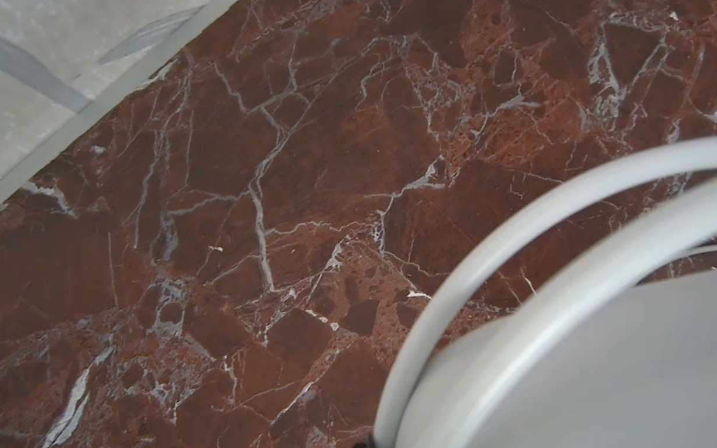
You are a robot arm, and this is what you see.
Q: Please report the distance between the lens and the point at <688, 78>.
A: 26.7 centimetres
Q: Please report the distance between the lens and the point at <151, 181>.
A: 34.3 centimetres
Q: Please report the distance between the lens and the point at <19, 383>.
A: 33.8 centimetres
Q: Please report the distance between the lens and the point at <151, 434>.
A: 30.6 centimetres
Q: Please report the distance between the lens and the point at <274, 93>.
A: 33.2 centimetres
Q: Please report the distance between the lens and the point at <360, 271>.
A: 29.2 centimetres
